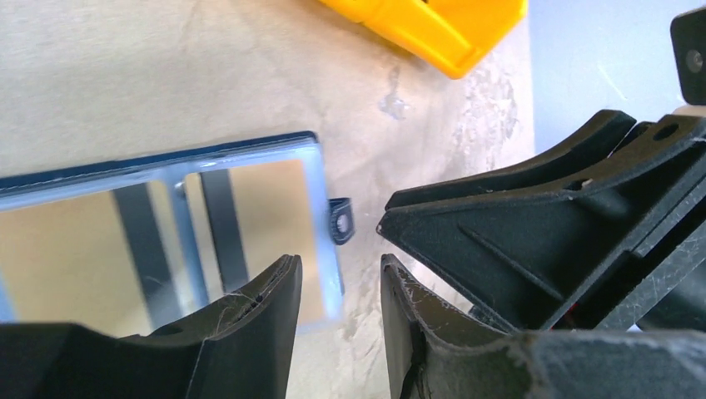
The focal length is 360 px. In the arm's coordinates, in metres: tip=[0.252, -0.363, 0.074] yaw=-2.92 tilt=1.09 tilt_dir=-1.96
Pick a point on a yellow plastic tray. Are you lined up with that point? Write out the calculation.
Yellow plastic tray: pixel (447, 31)
Spot straight below the gripper: (268, 250)
Error right in the picture ≈ 0.117 m
Error up in the picture ≈ 0.142 m
Picture right, in the arm's axes = (cos(yaw), sin(yaw)) = (cos(-2.92), sin(-2.92)) = (-0.976, -0.220)
Picture up, in the arm's axes = (-sin(yaw), cos(yaw)) = (0.220, -0.976)
Move = error right × picture right + error up × picture up = 0.117 × (-0.976, -0.220) + 0.142 × (0.220, -0.976) = (-0.083, -0.164) m
Goal = tip + move = (0.252, -0.363) + (-0.083, -0.164) = (0.169, -0.527) m
Distance to move = √((-0.083)² + (-0.164)²) = 0.184 m
Lined up (within 0.02 m)? 0.184 ≥ 0.02, so no
